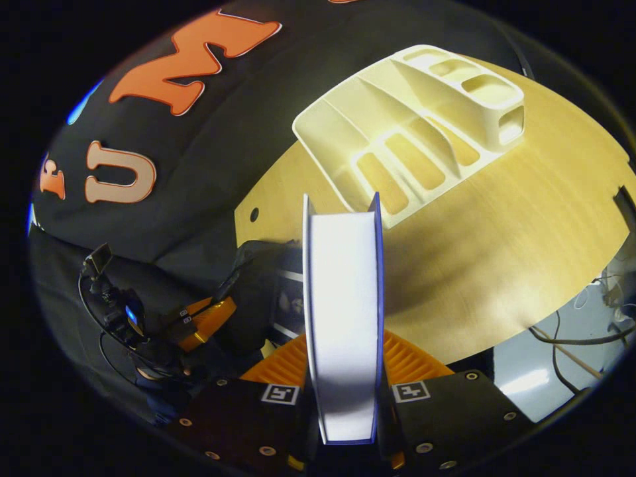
Estimate depth: point <262, 103>. A rough figure will do. Don't use digits.
Forty-five centimetres.
More than 20 centimetres between the camera and the book at pixel <344, 318>?
No.
The book at pixel <344, 318> from the bookshelf at pixel <411, 126>, distance? A rough figure will do. Don't use digits.
Forty-six centimetres.
Any idea how far point <332, 334> is from point <262, 103>? A rough figure will do. Don't use digits.
Sixty-one centimetres.
Point <364, 120> — depth? A rough figure will do. Don't use digits.
Thirty-six centimetres.
Work out whether the bookshelf at pixel <411, 126> or point <250, 122> is the more distant one.
Point <250, 122>.
